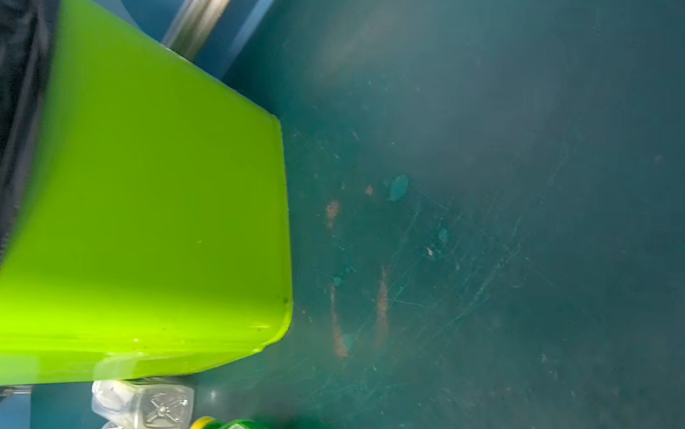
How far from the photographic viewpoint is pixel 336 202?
0.371m

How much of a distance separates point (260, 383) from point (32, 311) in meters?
0.202

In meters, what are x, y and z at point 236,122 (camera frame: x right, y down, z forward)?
(-0.099, -0.080, 0.400)

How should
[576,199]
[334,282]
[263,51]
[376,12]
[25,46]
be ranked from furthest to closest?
[263,51], [376,12], [334,282], [25,46], [576,199]

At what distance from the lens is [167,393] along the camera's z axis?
16.72 inches

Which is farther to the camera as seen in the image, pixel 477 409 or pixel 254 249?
pixel 254 249

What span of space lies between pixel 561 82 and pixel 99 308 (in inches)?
12.20

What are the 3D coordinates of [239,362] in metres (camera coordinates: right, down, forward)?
(-0.101, 0.135, 0.407)

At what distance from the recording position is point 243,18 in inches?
20.74

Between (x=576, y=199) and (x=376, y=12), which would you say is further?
(x=376, y=12)

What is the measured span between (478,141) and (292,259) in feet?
0.620

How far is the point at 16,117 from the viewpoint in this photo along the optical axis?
0.793 ft

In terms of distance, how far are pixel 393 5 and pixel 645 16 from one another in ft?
0.644

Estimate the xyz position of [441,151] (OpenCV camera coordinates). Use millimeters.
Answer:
(70, -41, 310)

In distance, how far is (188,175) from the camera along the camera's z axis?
334mm

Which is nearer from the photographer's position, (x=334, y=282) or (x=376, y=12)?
(x=334, y=282)

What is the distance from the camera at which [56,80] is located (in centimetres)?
27.4

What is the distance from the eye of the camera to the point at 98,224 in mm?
265

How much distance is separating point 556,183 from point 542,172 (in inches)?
0.43

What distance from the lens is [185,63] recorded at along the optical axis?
0.378 meters

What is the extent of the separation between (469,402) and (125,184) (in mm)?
258

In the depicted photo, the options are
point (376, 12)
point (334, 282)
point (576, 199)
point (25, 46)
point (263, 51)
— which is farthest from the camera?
point (263, 51)

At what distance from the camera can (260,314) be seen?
347 mm
